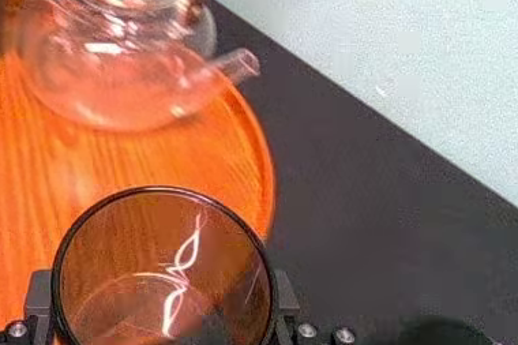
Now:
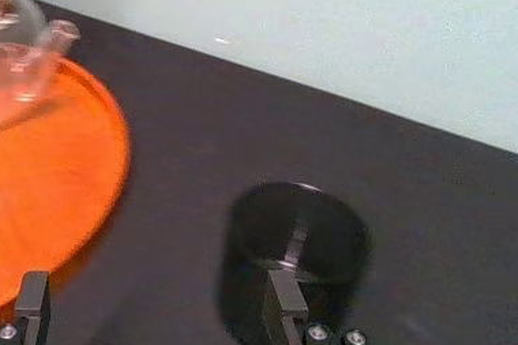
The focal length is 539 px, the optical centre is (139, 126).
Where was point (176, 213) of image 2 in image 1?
[307, 289]
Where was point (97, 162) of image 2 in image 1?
[233, 203]
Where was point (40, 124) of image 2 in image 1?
[180, 138]
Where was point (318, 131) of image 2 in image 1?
[471, 233]
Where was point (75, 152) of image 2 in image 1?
[212, 183]
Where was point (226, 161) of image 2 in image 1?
[367, 241]
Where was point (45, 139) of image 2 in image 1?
[184, 158]
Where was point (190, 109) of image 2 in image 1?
[335, 164]
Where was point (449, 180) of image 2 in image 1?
out of view
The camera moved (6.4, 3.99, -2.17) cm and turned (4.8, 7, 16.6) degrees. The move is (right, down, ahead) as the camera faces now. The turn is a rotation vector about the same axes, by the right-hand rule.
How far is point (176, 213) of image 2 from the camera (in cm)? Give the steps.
In image 1: (307, 289)
Lens distortion: small
With the camera's turn undone = (307, 289) rotated by (-4.8, -7, -16.6) degrees = (286, 287)
Parallax in x = 286 − 176 = 110 px
Pixels from centre = 286 − 139 = 147 px
Depth = (focal length × move right − pixels from centre × move ahead) / parallax = (539 × 6.4 − 147 × (-2.17)) / 110 = (3449.6 − (-318.99)) / 110 = 3768.59 / 110 = 34.3 cm
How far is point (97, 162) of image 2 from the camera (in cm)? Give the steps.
In image 1: (233, 203)
Lens distortion: small
With the camera's turn undone = (233, 203) rotated by (-4.8, -7, -16.6) degrees = (192, 227)
Parallax in x = 192 − 97 = 95 px
Pixels from centre = 192 − 139 = 53 px
Depth = (focal length × move right − pixels from centre × move ahead) / parallax = (539 × 6.4 − 53 × (-2.17)) / 95 = (3449.6 − (-115.01)) / 95 = 3564.61 / 95 = 37.5 cm
